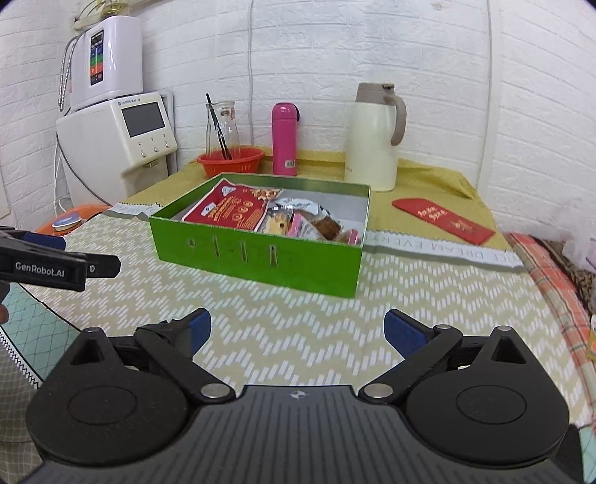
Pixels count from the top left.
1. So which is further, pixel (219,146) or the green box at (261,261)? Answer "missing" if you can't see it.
pixel (219,146)
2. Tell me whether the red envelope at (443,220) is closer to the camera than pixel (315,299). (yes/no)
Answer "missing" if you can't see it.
no
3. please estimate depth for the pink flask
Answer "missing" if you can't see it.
approx. 672 millimetres
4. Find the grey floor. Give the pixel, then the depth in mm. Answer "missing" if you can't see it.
missing
